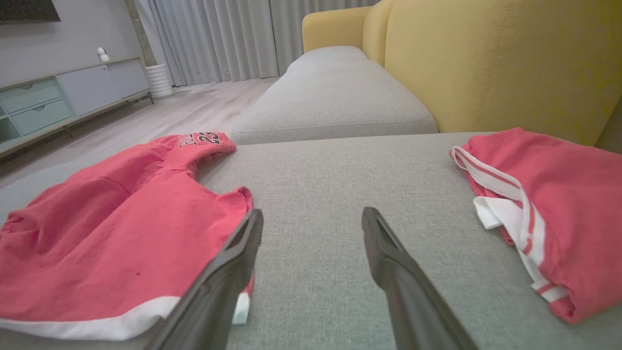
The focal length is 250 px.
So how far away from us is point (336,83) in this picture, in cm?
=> 88.2 cm
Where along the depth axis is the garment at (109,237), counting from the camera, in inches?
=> 8.9 in
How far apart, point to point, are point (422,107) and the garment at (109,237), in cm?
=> 69.7 cm
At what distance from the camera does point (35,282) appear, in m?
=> 0.180 m
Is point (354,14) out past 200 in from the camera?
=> no
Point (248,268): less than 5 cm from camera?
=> no
